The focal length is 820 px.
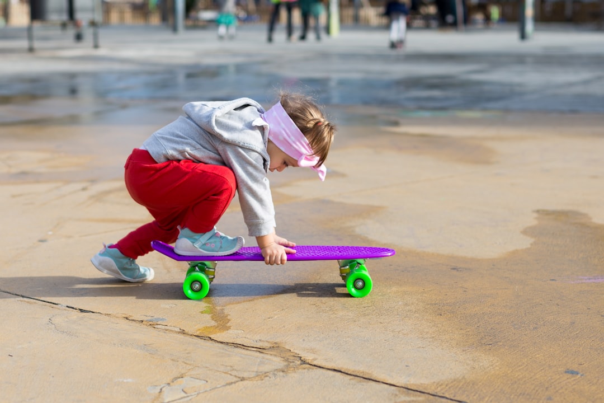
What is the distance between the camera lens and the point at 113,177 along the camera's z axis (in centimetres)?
548

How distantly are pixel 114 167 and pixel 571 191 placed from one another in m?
3.09

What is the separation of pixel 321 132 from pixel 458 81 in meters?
9.04

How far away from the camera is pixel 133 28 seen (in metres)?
31.5

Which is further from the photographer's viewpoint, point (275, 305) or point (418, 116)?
point (418, 116)

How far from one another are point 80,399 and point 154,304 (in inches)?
34.4

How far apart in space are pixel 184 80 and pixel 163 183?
29.6ft

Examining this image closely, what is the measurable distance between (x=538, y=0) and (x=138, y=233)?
3985cm

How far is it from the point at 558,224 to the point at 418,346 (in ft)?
6.13

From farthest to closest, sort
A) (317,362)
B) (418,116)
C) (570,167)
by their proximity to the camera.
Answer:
(418,116) > (570,167) > (317,362)

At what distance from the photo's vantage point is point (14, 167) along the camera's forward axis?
577cm

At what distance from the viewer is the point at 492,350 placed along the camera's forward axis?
2721mm

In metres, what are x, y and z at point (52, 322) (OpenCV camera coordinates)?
(-0.89, 0.43, 2.96)

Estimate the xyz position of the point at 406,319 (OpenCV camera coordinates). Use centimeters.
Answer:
(38, 43, 302)

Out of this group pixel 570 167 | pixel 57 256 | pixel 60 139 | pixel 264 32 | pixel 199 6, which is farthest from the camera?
pixel 199 6

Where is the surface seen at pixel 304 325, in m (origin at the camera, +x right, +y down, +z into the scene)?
(0.01, 0.44, 2.95)

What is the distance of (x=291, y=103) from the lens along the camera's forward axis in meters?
3.15

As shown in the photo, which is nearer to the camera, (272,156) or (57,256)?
(272,156)

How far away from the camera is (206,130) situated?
3.19 m

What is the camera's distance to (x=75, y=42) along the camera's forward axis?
68.4ft

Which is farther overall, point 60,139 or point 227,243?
point 60,139

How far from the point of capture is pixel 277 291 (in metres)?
3.34

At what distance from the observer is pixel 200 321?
3.00m
